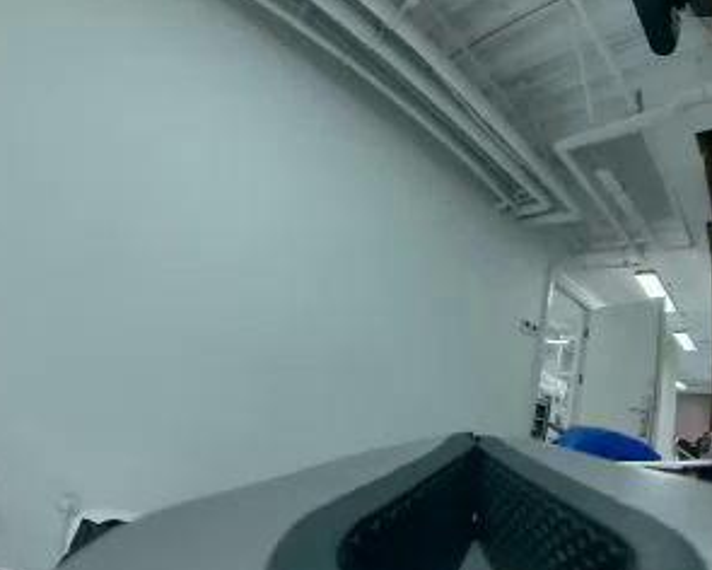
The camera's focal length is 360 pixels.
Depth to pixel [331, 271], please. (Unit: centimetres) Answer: Roughly 159.8 centimetres from the viewpoint.
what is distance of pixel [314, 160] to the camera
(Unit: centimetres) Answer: It's 156.5 centimetres away.
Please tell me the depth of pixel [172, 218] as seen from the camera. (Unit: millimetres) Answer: That's 1282 millimetres.
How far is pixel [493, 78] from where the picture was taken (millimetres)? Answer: Around 1672 millimetres.
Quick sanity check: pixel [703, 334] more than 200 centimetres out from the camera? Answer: Yes
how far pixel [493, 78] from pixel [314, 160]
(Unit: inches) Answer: Roughly 41.6 inches in a straight line.
